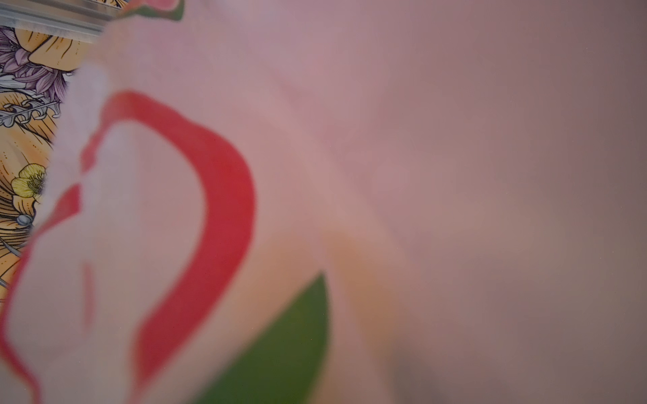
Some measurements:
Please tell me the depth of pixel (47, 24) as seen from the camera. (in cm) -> 33.4
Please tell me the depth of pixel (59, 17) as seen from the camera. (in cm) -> 33.7
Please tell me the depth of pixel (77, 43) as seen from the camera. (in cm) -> 36.1
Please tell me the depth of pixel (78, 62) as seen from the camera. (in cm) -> 36.4
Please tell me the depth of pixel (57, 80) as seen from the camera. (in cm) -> 35.0
